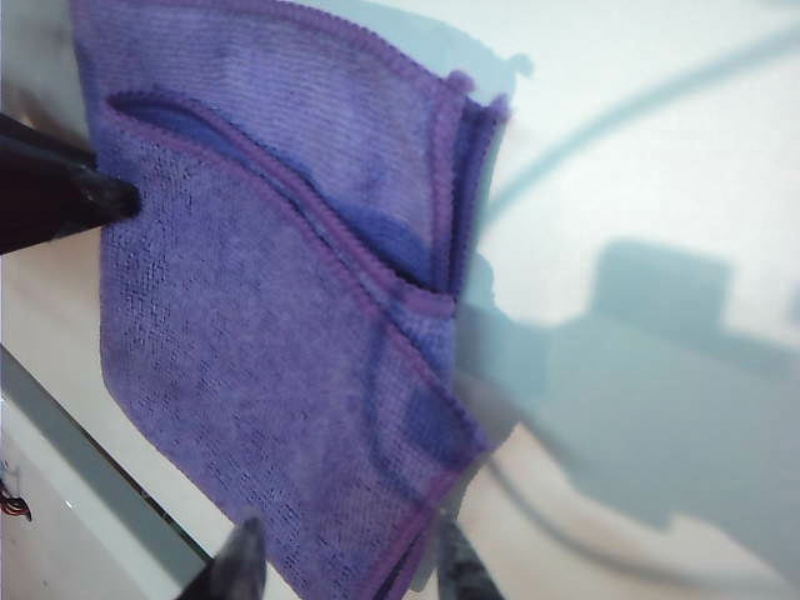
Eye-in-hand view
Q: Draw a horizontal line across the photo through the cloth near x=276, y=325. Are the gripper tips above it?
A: no
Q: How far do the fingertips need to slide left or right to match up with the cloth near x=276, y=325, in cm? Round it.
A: left 3
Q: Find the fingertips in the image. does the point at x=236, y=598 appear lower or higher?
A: lower
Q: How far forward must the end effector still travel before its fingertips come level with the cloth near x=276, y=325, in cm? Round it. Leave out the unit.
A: 8
